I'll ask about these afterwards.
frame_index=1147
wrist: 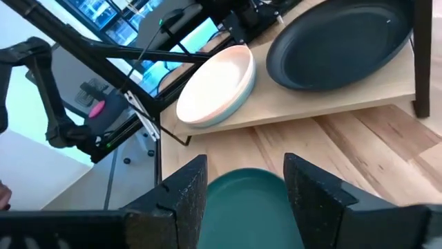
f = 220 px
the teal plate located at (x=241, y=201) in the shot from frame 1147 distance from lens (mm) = 333
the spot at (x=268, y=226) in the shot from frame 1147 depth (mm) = 289
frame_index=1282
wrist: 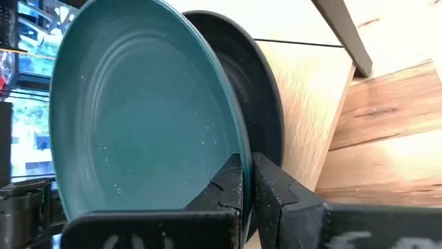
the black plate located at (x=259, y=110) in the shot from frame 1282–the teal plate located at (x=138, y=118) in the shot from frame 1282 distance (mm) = 83
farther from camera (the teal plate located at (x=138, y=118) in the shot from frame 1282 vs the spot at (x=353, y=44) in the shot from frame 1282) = teal plate located at (x=138, y=118) in the shot from frame 1282
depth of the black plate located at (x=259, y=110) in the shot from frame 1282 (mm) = 134
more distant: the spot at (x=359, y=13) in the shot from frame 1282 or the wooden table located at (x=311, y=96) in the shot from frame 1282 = spot at (x=359, y=13) in the shot from frame 1282
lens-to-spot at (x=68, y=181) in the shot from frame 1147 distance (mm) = 2778
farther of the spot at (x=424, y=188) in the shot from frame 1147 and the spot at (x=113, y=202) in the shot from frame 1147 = spot at (x=113, y=202) in the shot from frame 1147
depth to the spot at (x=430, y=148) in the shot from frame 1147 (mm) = 238
